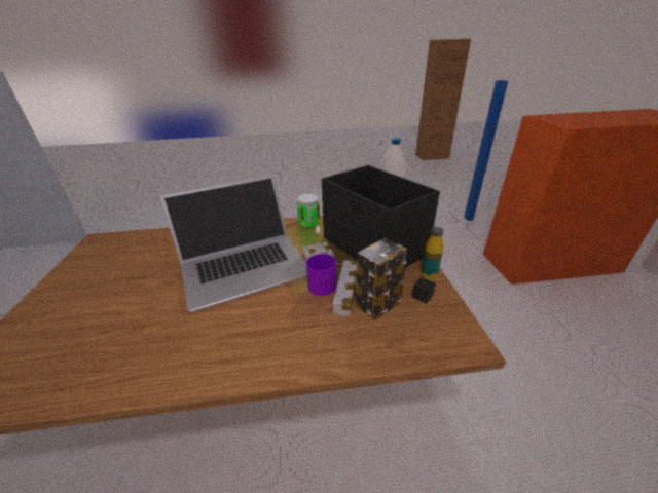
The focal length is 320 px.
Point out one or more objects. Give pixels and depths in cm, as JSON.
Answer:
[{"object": "laptop", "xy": [231, 241], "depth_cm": 103.6}, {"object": "mug", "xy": [323, 278], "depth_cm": 82.9}, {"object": "bottle", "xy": [433, 255], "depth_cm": 86.1}, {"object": "cube", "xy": [424, 290], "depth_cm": 80.9}]

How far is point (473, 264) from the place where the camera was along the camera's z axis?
201.4cm

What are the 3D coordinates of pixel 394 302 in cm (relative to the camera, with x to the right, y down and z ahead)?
(16.7, 14.3, 80.5)

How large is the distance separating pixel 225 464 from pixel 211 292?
2.188 ft

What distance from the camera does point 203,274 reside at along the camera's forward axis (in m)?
0.934

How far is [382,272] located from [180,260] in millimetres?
646

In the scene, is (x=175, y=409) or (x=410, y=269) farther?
(x=410, y=269)

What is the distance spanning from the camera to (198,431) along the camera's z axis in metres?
1.184

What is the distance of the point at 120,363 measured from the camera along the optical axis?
0.695 meters

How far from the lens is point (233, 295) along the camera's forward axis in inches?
33.66

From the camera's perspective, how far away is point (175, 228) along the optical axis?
0.967 m

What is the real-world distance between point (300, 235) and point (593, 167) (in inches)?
56.18

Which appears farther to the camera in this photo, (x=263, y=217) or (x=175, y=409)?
(x=263, y=217)

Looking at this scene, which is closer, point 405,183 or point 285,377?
point 285,377

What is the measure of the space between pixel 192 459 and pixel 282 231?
859 millimetres

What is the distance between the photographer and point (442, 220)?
2.514 meters

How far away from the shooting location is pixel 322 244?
1.027 metres

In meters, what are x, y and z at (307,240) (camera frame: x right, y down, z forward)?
(-0.074, -0.020, 1.103)
